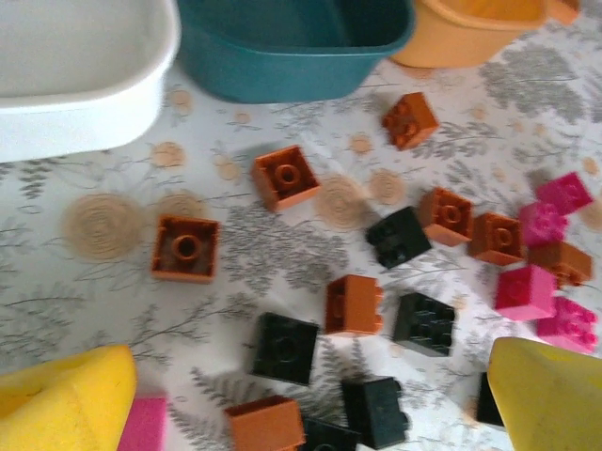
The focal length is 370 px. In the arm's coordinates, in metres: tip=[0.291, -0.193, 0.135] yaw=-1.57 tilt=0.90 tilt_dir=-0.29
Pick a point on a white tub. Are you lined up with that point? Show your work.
White tub: at (75, 103)
Spot straight below the gripper: (236, 370)
Gap right in the image ≈ -0.084 m
Gap up in the image ≈ 0.101 m
Image right, in the arm's axes = (cos(yaw), sin(yaw)) = (cos(-1.57), sin(-1.57)) = (0.001, -1.000)
Image up, in the arm's axes = (-sin(yaw), cos(yaw)) = (1.000, 0.001)
Move = gap right × image right + gap up × image up = -0.084 × (0.001, -1.000) + 0.101 × (1.000, 0.001) = (0.101, 0.084) m
Goal = tip + move = (0.291, -0.193) + (0.101, 0.084) = (0.392, -0.109) m
Length of the move = √(0.101² + 0.084²) = 0.131 m
Lined up (within 0.02 m)? 0.131 ≥ 0.02, so no
